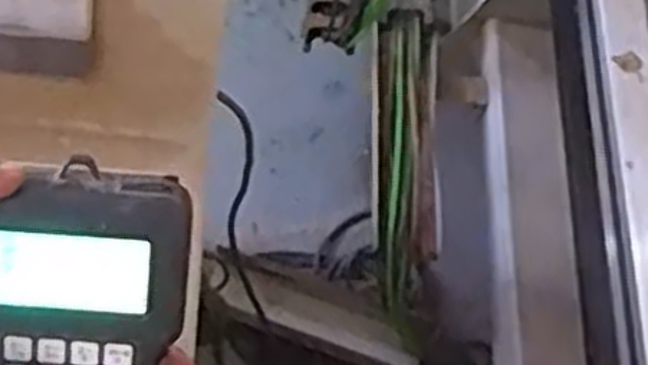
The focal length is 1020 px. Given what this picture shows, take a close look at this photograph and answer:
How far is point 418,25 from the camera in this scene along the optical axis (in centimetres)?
158.2

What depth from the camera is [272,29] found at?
6.100ft

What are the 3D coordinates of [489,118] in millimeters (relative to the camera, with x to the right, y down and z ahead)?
(246, -99, 1609)

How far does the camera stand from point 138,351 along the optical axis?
1.611 feet

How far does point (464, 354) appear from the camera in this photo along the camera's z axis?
1.654 meters

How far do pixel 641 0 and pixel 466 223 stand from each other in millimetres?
672

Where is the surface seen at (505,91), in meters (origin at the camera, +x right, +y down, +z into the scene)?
(0.265, -0.138, 1.579)

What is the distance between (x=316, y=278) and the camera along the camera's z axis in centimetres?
166.3

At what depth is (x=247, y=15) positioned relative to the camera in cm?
186.7

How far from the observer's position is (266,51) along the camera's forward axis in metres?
1.849

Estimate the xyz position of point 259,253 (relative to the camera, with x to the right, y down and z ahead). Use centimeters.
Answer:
(-10.7, 11.6, 168.8)

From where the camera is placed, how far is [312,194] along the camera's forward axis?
174.5 cm

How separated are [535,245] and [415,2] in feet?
1.382

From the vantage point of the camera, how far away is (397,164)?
1.531 metres
